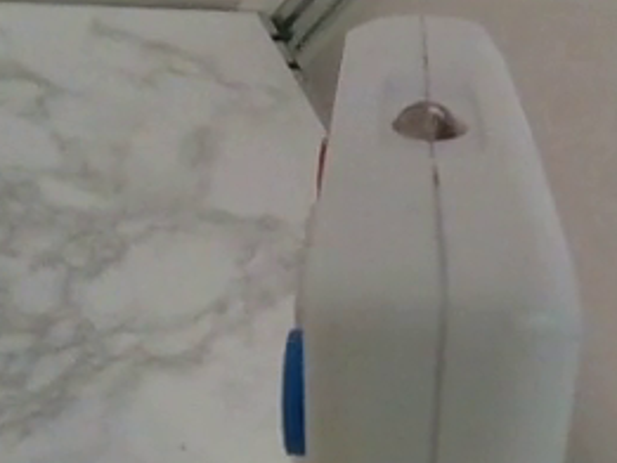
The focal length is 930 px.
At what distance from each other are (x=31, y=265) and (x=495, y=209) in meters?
0.49

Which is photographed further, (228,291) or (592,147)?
(592,147)

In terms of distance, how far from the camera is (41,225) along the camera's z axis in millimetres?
538

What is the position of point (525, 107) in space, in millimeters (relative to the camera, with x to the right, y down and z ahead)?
(171, -97, 717)

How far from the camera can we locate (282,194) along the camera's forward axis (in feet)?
2.23

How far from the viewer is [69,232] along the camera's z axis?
0.55 meters

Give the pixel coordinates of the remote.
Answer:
(431,386)

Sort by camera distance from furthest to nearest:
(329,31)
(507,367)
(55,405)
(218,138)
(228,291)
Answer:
(329,31) → (218,138) → (228,291) → (55,405) → (507,367)

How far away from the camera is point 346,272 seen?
5.1cm

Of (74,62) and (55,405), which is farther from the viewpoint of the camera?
(74,62)

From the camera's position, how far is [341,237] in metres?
0.05

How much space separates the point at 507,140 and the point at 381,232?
1.5cm

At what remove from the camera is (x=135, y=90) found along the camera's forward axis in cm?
64.5

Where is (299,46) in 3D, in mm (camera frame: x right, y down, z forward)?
(-7, -165, 837)

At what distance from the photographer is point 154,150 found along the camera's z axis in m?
0.62

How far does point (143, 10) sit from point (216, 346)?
0.27 m

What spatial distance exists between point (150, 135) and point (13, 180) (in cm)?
11.3

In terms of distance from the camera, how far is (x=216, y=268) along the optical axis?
60.2cm
